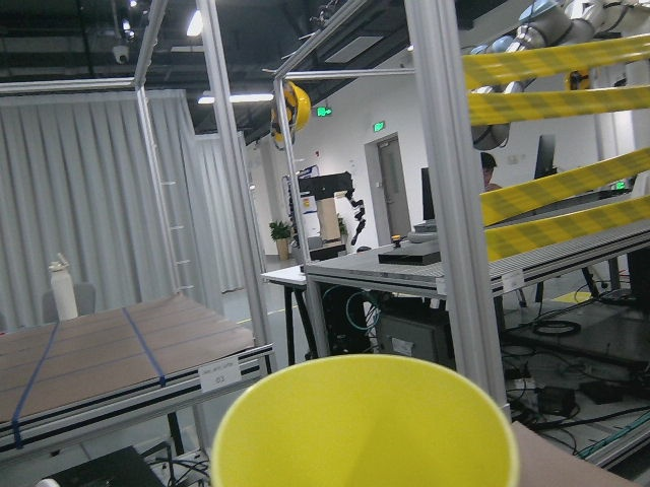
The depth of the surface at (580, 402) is 6 ft.
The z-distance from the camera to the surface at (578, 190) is 5 ft.
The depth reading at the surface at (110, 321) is 5 ft.
